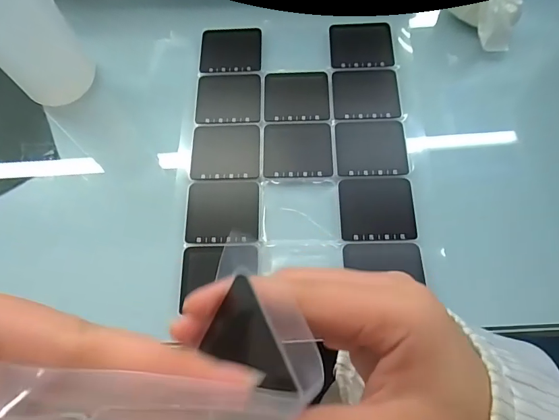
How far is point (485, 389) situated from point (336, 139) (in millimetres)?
224

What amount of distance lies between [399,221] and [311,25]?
0.205 m

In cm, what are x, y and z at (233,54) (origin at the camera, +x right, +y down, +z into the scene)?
(-4.2, -14.2, 36.0)

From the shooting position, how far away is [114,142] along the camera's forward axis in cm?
46.1

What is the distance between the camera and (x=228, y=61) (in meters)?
0.357

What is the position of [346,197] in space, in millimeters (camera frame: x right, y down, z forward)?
(52, -10, 306)

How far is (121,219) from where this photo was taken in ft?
1.582

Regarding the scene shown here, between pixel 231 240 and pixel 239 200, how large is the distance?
0.109 feet

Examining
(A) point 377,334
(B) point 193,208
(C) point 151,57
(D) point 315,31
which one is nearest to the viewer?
(A) point 377,334

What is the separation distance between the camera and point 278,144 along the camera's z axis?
32.5 cm

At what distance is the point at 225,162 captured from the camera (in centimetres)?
32.2

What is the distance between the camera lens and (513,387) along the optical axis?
5.77 inches

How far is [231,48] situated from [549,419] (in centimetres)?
34.5

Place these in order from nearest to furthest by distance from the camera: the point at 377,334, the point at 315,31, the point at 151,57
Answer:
the point at 377,334 → the point at 315,31 → the point at 151,57

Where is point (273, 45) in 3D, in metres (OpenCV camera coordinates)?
(-0.006, -0.151, 0.362)

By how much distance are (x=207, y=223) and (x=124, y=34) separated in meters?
0.262

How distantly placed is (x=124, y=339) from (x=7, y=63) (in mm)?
289

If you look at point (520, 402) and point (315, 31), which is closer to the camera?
point (520, 402)

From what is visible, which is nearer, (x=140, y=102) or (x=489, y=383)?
(x=489, y=383)

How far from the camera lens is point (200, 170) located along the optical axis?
32.0cm

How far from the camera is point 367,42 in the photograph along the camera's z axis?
359 mm

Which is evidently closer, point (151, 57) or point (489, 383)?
point (489, 383)

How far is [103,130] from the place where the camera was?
45.1 cm
